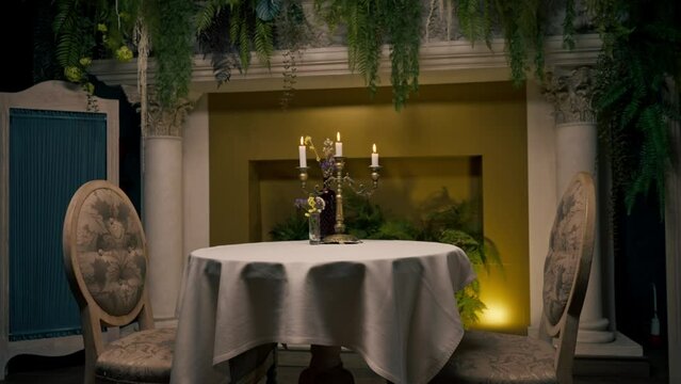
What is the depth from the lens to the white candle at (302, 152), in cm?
249.9
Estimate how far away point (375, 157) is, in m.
2.55
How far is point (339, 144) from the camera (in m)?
2.48
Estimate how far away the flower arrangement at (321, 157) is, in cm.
263.3
